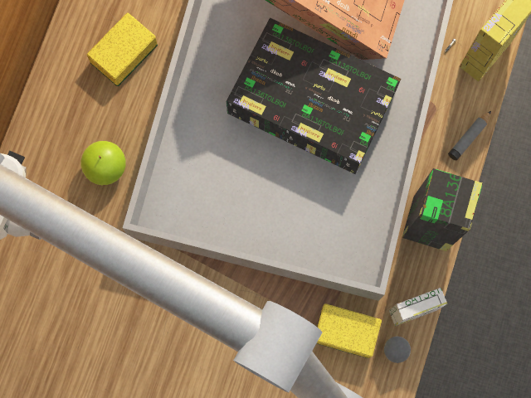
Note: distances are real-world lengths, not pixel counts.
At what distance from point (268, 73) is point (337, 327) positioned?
403 mm

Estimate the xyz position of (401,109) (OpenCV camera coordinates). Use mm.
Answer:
(217, -144, 1674)

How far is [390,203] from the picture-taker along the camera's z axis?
64.63 inches

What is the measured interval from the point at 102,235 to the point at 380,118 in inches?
26.55

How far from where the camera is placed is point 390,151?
1.660 metres

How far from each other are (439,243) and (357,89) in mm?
267

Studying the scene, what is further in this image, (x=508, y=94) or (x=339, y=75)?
(x=508, y=94)

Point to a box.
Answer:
[442, 210]

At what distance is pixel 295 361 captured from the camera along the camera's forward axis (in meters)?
0.972

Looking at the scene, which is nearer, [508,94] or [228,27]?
[228,27]

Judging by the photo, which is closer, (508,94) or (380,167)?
(380,167)

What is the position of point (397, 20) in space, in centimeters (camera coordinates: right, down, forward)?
(20.9, -28.3, 165.6)

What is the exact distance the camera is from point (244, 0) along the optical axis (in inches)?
67.36

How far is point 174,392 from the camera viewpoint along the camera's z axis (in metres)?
1.580

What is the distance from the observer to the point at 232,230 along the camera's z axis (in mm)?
1630

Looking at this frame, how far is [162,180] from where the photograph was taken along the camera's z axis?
1646mm

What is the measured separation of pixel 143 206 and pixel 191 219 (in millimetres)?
77

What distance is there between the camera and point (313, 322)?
1604mm
